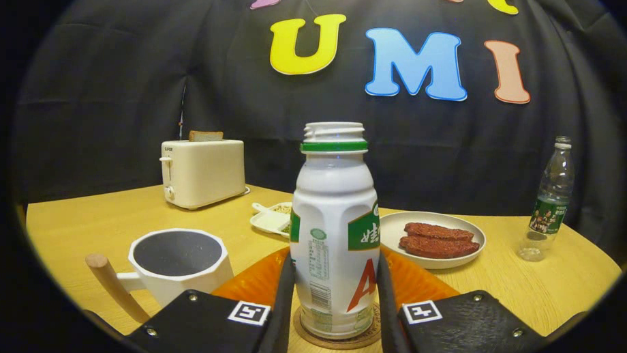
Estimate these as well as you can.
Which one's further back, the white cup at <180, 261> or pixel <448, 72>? My answer is pixel <448, 72>.
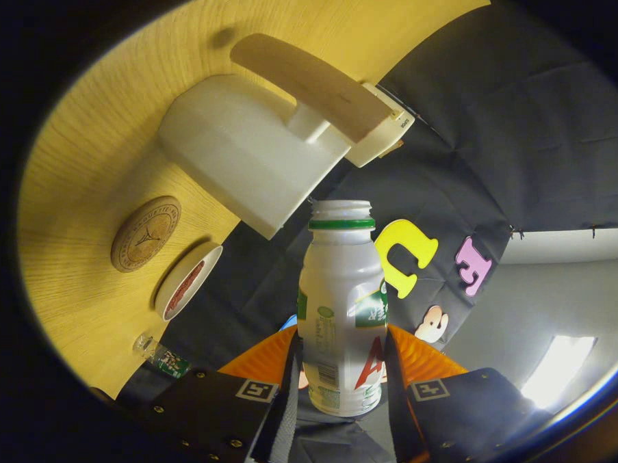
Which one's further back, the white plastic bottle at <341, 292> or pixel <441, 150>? My answer is pixel <441, 150>.
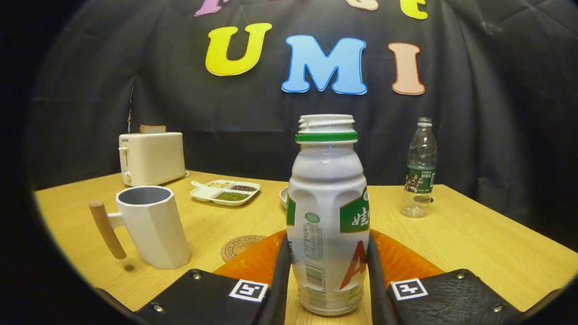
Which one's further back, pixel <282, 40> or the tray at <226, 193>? My answer is pixel <282, 40>.
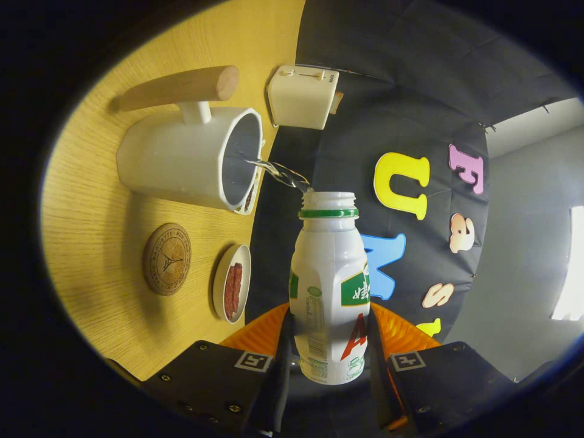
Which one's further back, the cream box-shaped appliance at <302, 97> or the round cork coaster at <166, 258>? My answer is the cream box-shaped appliance.
